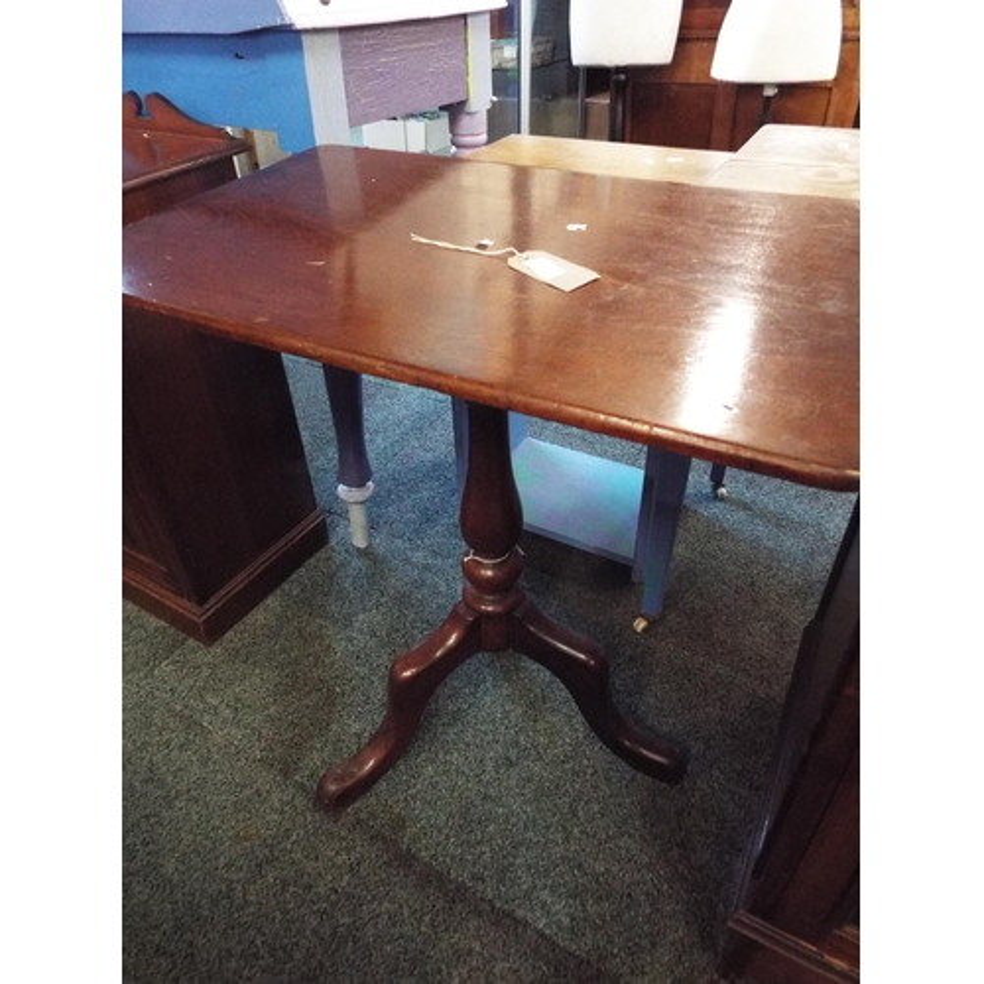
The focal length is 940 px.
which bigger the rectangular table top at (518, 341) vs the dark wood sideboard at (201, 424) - The dark wood sideboard.
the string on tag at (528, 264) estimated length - 19.5cm.
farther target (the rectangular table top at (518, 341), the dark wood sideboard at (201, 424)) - The dark wood sideboard.
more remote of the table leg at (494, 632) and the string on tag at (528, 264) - The table leg.
